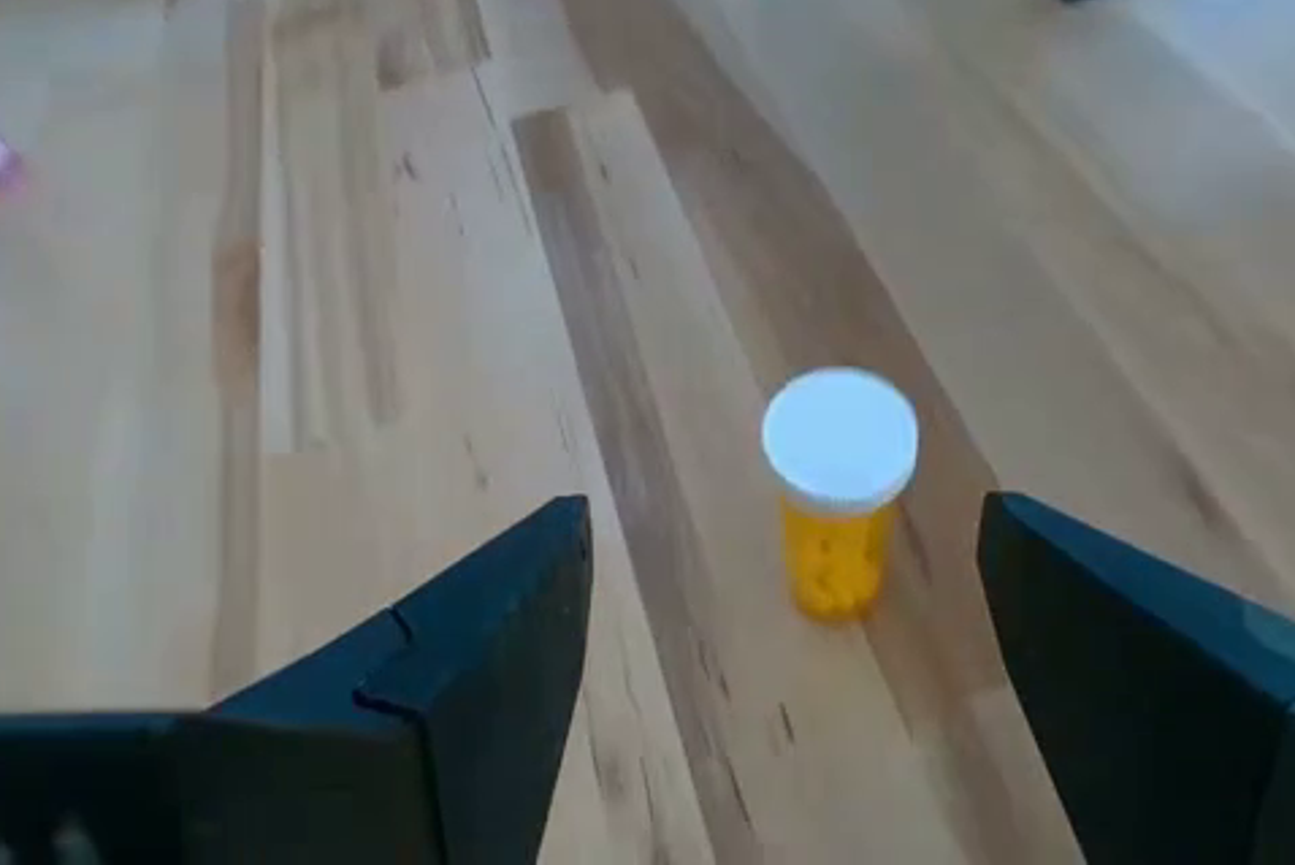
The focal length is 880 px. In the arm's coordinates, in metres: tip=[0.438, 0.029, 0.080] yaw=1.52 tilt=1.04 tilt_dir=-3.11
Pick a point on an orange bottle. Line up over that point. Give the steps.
Orange bottle: pixel (841, 492)
Going straight down, the gripper lands at: (823, 737)
Gap right in the picture: about 0.006 m
Gap up in the picture: about 0.020 m
Picture right, in the arm's axes = (cos(yaw), sin(yaw)) = (cos(1.52), sin(1.52)) = (0.051, 0.999)
Picture up, in the arm's axes = (-sin(yaw), cos(yaw)) = (-0.999, 0.051)
Move = gap right * picture right + gap up * picture up = 0.006 * (0.051, 0.999) + 0.020 * (-0.999, 0.051) = (-0.020, 0.007) m
Goal = tip + move = (0.438, 0.029) + (-0.020, 0.007) = (0.418, 0.036) m
Distance to move = sqrt((-0.020)^2 + 0.007^2) = 0.021 m
Already lined up (within 0.02 m)? 0.021 >= 0.02, so no
